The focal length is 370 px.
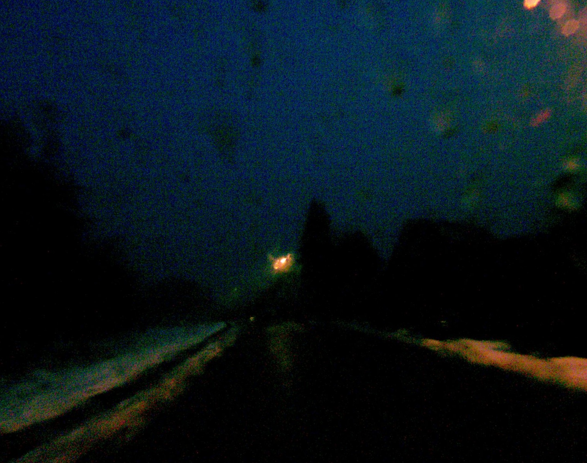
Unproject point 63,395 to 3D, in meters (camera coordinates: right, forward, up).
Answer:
(-4.36, 6.40, -3.05)

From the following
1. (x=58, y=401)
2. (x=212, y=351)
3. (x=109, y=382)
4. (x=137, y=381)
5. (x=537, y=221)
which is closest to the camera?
(x=537, y=221)

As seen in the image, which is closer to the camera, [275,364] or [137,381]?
[137,381]

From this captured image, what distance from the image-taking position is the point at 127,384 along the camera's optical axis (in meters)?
7.47

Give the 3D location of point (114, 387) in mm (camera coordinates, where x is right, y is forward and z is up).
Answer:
(-3745, 7120, -3209)

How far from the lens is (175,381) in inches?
296

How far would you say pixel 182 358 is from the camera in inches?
434

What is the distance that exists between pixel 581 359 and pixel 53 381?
13853 mm

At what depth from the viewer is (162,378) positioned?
8231mm

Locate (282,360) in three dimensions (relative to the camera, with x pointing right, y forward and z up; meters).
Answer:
(-0.39, 11.11, -4.06)

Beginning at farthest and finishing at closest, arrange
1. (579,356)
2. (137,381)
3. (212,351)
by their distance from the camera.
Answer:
(212,351) → (579,356) → (137,381)

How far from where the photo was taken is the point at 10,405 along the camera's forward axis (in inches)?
234

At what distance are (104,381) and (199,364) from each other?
2379mm

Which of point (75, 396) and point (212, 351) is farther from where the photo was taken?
point (212, 351)

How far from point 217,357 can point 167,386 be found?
4.79 metres

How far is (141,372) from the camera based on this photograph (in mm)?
8470

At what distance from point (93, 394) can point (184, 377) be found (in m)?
1.89

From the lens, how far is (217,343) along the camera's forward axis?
49.9ft

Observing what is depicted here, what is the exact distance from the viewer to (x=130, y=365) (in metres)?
9.37

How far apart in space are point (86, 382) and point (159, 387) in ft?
5.39

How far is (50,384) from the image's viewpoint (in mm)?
7591

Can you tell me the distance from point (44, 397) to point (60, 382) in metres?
1.49

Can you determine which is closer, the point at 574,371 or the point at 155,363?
the point at 574,371
